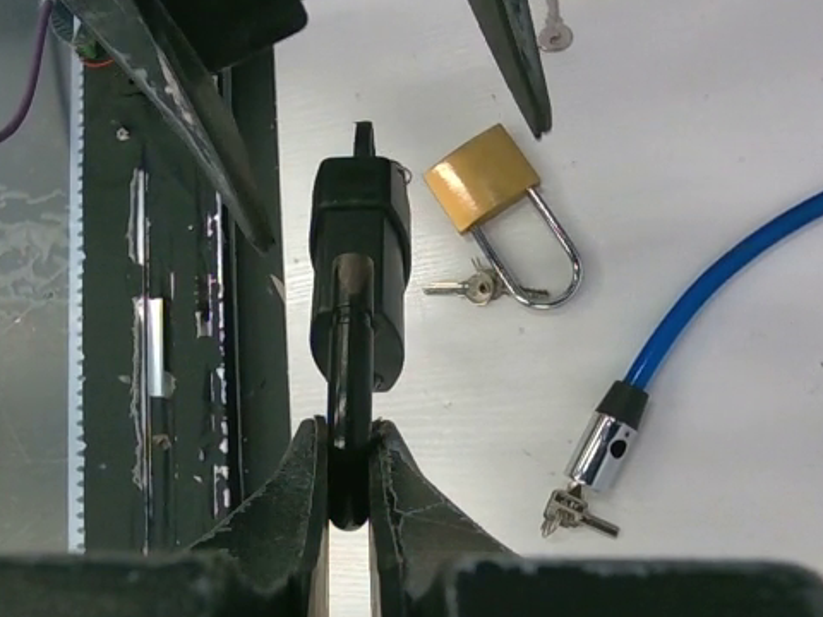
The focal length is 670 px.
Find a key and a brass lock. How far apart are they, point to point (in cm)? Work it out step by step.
Key: pixel (558, 36), depth ≈ 41.2 cm
Brass lock: pixel (486, 175), depth ≈ 40.1 cm
Difference in the image plane ≈ 10.1 cm
Depth difference = 41.2 - 40.1 = 1.1 cm
Distance = √(difference in the image plane² + depth difference²) = √(10.1² + 1.1²) = 10.2 cm
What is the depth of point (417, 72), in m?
0.44
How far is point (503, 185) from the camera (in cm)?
39.8
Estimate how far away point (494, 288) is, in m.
0.41
